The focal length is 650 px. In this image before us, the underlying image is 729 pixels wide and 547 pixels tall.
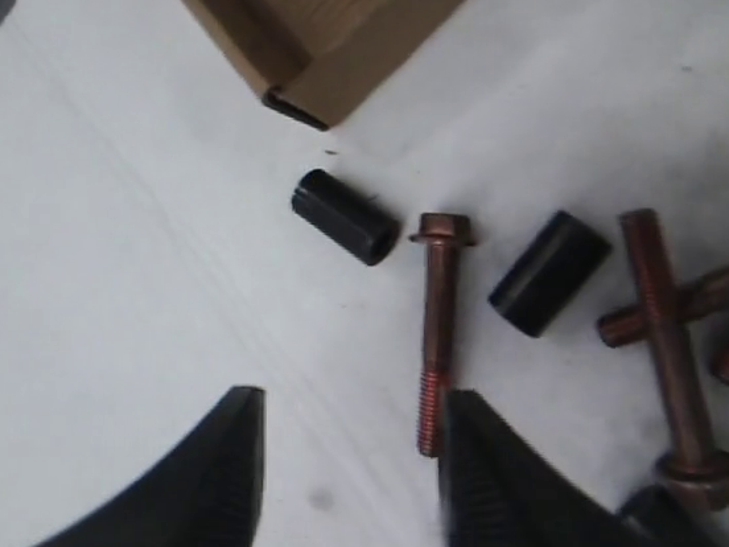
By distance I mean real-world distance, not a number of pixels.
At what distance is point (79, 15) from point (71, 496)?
200mm

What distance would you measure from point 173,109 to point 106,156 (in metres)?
0.038

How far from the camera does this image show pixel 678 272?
0.178 meters

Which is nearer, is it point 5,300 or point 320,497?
point 320,497

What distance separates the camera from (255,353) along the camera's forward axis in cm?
23.2

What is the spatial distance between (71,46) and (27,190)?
0.065 metres

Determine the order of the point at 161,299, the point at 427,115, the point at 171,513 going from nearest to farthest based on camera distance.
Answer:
1. the point at 171,513
2. the point at 427,115
3. the point at 161,299

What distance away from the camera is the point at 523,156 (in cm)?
19.6

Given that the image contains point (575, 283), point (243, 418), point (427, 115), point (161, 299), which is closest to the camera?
point (243, 418)

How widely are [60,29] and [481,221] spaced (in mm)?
204

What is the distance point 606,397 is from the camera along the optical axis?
185 mm

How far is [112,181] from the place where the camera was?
0.262 meters

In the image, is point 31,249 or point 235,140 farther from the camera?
point 31,249

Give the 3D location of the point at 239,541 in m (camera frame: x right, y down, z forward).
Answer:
(-0.019, 0.040, 0.099)

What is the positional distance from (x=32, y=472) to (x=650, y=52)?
279 millimetres

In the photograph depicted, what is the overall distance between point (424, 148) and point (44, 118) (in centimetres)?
17.5

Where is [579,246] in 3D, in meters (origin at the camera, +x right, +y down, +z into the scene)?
(0.056, -0.007, 0.174)

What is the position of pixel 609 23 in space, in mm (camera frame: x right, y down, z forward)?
(70, -71, 188)

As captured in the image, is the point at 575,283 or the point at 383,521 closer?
the point at 575,283

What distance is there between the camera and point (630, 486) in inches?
7.14

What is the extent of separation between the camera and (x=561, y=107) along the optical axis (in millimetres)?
192

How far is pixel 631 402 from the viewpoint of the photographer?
182mm

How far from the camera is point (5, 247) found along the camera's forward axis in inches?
11.30
